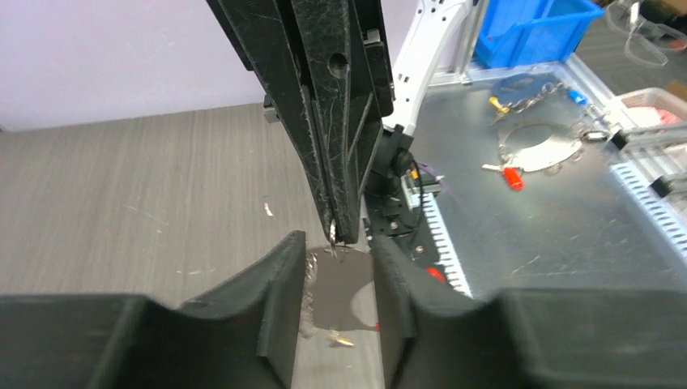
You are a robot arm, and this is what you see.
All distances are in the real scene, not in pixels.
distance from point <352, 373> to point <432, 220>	26.3 cm
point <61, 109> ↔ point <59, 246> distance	33.5 cm
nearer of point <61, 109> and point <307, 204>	Point <307, 204>
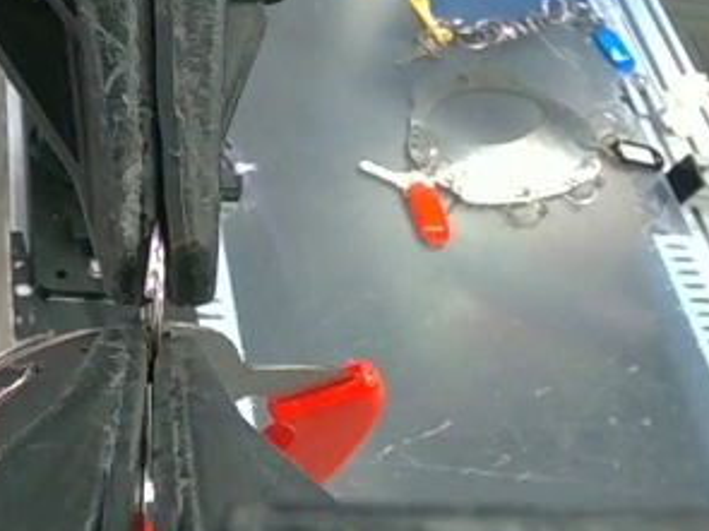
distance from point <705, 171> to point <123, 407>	77.3 cm
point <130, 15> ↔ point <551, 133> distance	69.8 cm
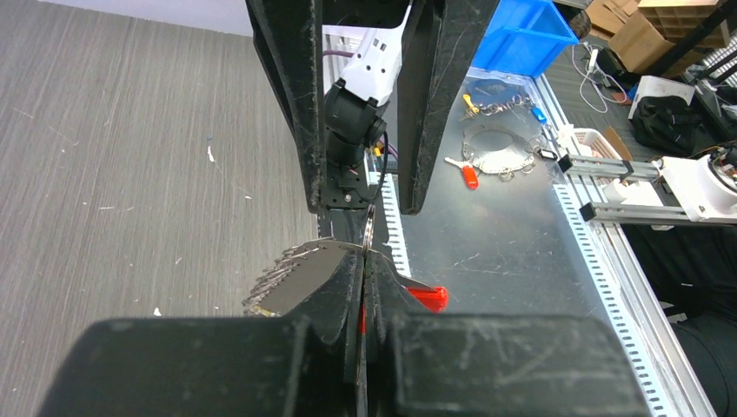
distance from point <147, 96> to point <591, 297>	76.9 cm
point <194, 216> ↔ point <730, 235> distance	105.2 cm
